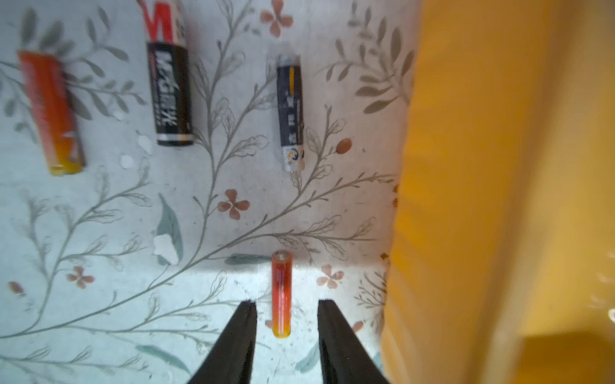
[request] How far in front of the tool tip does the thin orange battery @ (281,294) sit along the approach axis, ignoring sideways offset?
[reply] 1.2 cm.
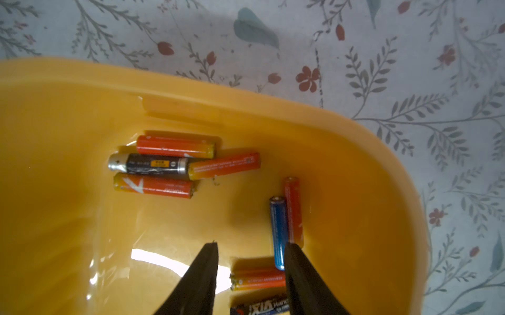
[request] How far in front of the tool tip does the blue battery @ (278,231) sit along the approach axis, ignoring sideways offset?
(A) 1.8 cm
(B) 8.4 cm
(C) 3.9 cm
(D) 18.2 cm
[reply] A
